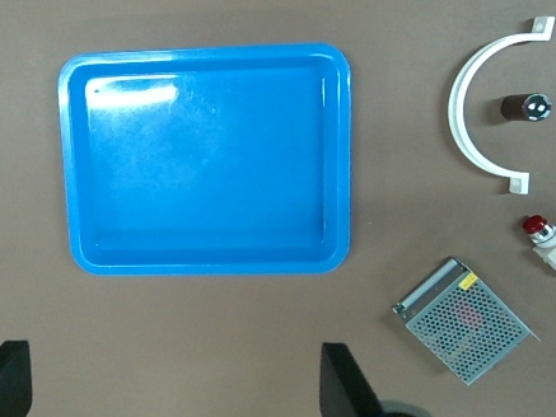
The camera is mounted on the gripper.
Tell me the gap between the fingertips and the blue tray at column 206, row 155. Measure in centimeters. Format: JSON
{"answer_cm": 44.7}
